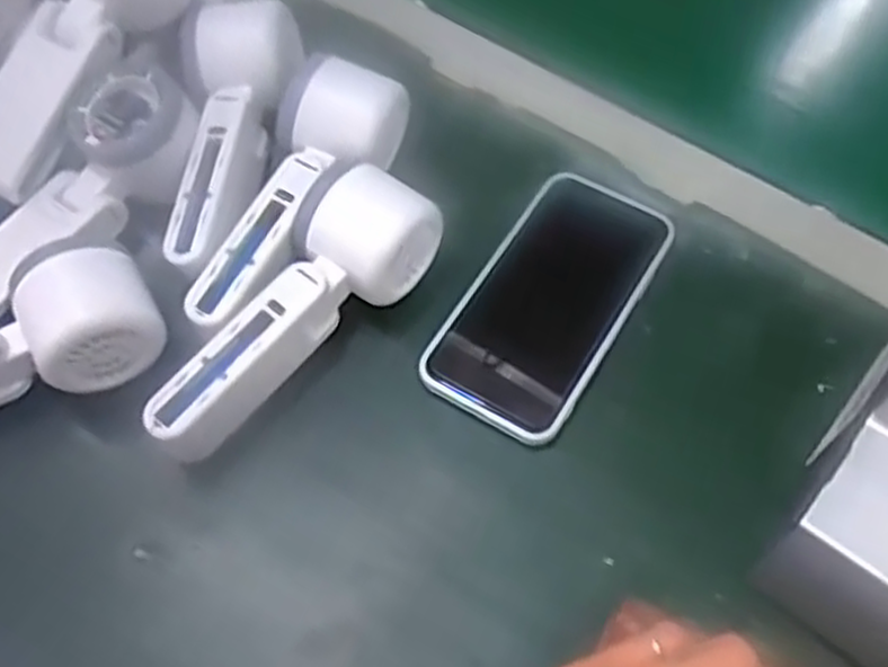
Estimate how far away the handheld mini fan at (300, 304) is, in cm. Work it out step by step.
Opposite edges: (142, 422), (422, 194)
Physical span across the view: about 16.8 cm
Span in pixels = sqrt((422 - 142)^2 + (422 - 194)^2) = 361 px
Focal length: about 870 px
Distance from the camera = focal length * physical span / span in pixels = 870 * 16.8 / 361 = 40.5 cm
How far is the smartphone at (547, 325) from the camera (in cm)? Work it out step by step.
Opposite edges: (610, 189), (475, 416)
Physical span across the view: about 13.1 cm
Span in pixels = sqrt((610 - 475)^2 + (416 - 189)^2) = 264 px
Distance from the camera = focal length * physical span / span in pixels = 870 * 13.1 / 264 = 43.2 cm
